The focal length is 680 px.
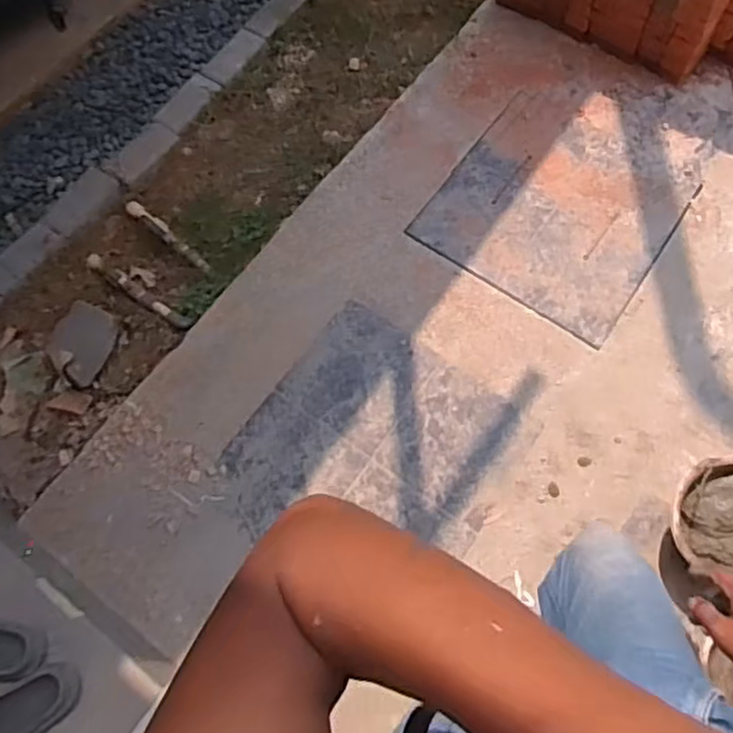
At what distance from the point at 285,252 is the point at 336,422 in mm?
490

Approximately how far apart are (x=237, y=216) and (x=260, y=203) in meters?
0.08

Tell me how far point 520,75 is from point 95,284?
52.82 inches

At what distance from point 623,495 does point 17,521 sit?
1329 millimetres

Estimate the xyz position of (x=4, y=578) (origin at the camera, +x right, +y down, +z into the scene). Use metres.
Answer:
(-0.657, 0.379, 1.435)

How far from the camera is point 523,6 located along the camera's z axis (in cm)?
196.4

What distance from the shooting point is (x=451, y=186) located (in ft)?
5.96

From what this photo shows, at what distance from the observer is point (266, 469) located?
164.3 cm

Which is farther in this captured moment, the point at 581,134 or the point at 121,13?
the point at 121,13

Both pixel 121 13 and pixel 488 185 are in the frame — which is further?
pixel 121 13

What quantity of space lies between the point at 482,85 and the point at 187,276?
1012 millimetres

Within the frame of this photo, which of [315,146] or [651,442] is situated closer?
[651,442]

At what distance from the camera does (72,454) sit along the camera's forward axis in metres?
1.73

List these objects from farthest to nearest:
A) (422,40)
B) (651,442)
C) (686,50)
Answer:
1. (422,40)
2. (686,50)
3. (651,442)

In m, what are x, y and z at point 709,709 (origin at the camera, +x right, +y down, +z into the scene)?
(0.302, 0.296, 0.601)

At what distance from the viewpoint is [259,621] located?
0.33 metres

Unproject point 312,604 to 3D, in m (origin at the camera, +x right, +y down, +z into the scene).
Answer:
(-0.021, 0.101, 0.320)

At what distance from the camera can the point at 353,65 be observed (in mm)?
2095

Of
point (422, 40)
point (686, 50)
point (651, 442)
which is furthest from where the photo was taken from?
point (422, 40)

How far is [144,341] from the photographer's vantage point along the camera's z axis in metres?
1.84

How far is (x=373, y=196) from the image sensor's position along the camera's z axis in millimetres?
1833

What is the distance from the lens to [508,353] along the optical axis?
5.437ft

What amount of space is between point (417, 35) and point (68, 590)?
1792mm
